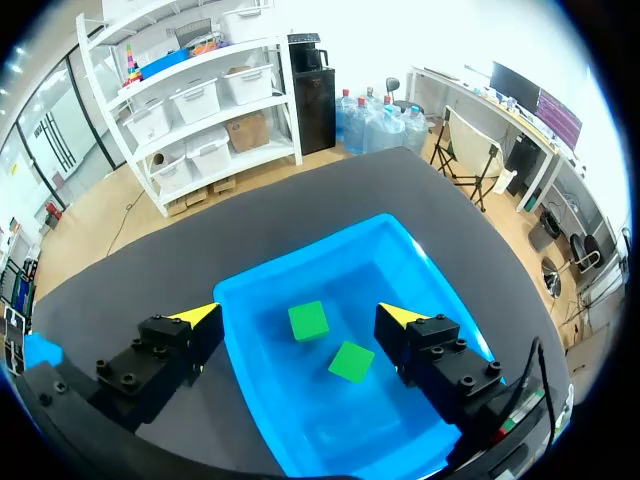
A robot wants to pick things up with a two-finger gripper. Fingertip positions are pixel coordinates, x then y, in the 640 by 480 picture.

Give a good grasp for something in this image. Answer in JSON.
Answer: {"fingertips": [[324, 350], [373, 373]]}

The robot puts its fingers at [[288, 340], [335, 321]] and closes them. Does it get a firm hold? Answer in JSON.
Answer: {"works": true}

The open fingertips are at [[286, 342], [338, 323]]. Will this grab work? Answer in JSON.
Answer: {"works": true}

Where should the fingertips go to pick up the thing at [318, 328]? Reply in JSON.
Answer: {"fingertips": [[283, 332], [336, 317]]}

